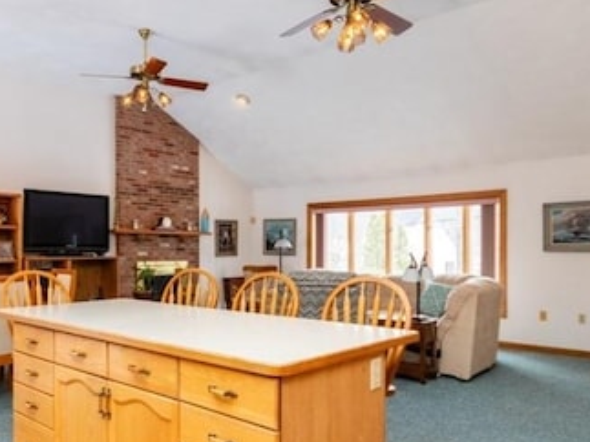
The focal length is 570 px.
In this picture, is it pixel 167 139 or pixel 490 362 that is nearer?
pixel 490 362

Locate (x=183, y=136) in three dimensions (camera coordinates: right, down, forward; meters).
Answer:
(-1.69, -1.26, 8.37)

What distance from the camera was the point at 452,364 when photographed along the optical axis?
17.6ft

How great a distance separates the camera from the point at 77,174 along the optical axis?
6.97 metres

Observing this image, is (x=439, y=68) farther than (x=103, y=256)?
No

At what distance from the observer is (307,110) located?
7194 mm

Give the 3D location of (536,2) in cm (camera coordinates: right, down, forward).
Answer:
(188, -173, 494)

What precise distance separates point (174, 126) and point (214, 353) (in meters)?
6.88

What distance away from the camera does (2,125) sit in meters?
6.21

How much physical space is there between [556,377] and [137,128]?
569cm

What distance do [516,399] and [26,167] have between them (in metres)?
5.59

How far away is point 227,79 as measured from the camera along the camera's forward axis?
707 centimetres

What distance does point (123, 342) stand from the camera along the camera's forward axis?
6.74ft

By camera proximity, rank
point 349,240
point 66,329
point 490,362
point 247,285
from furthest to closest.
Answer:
point 349,240, point 490,362, point 247,285, point 66,329

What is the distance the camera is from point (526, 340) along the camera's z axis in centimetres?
710

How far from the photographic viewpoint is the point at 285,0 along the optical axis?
472 centimetres

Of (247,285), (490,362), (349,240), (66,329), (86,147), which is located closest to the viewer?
(66,329)

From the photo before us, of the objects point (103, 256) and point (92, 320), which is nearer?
point (92, 320)

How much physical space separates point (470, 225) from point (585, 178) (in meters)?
1.55

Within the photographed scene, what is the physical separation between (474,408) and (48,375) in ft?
10.6

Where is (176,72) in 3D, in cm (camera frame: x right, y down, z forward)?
(-141, -173, 657)

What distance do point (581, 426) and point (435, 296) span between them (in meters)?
1.97

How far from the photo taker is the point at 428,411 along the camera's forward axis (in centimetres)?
429
